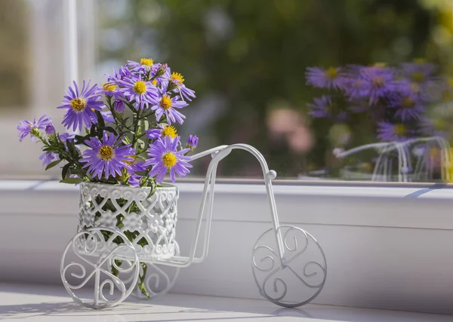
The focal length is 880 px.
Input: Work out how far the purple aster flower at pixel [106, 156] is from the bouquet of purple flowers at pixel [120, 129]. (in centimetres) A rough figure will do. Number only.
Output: 3
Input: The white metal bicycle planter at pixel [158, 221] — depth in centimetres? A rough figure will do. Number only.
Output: 71
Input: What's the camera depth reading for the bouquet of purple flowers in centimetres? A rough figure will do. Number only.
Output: 71
